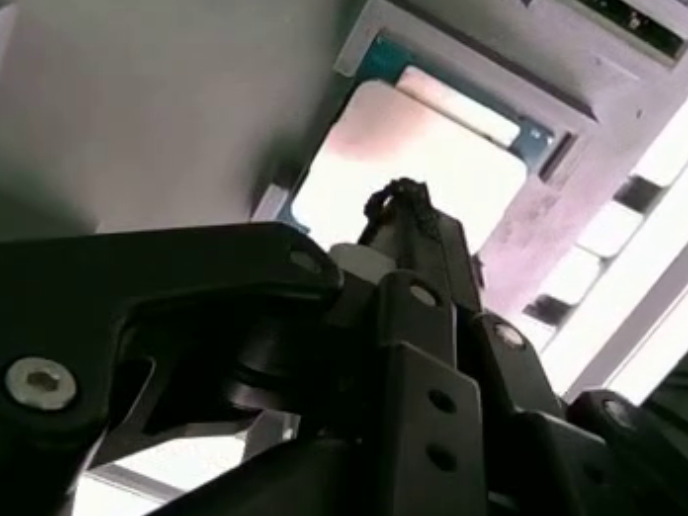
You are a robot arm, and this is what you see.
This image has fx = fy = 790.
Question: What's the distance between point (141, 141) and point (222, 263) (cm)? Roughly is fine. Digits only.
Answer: 10

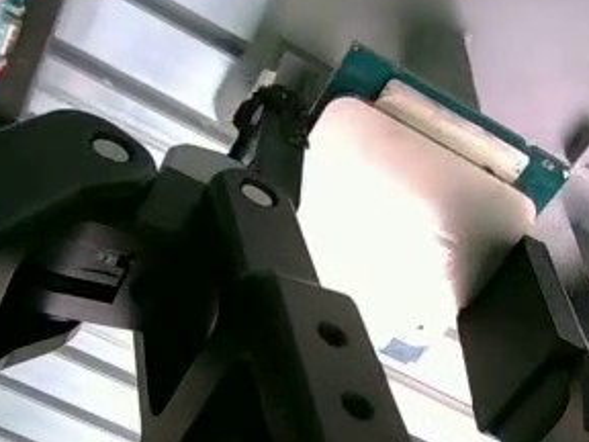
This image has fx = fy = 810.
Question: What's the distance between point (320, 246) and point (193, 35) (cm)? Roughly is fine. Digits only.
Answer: 23

